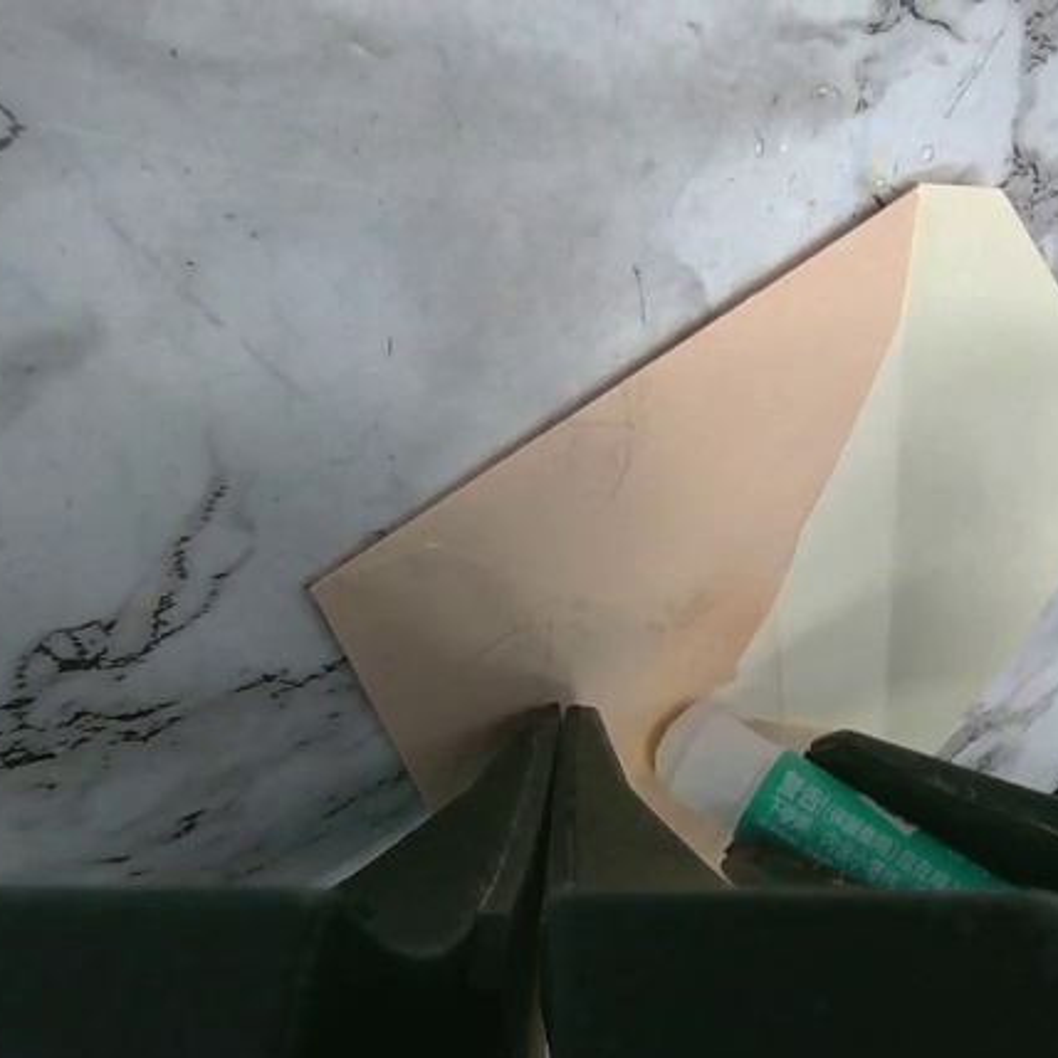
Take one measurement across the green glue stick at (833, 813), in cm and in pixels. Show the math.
Actual span ≈ 1.4 cm
Edge pixels: (809, 857), (849, 786)
Span in the image = √((849 - 809)² + (857 - 786)²) = 81 px
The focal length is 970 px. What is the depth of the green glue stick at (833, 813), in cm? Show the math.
Distance from the camera = focal length × actual span / span in the image = 970 × 1.4 / 81 = 16.8 cm
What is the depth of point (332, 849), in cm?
13.4
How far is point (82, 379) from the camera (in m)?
0.085
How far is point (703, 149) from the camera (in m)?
0.120
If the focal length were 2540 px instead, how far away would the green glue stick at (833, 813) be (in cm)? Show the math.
Distance from the camera = focal length × actual span / span in the image = 2540 × 1.4 / 81 = 43.9 cm
